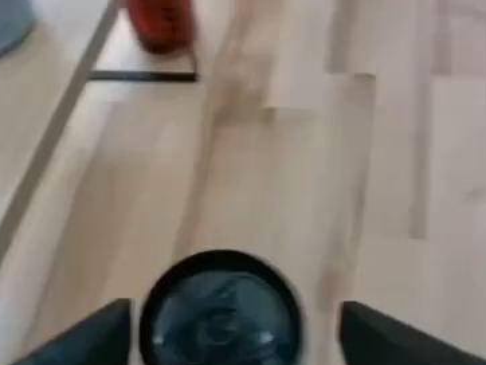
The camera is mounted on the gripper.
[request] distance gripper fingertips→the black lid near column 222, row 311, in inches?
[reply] 1.3 inches.
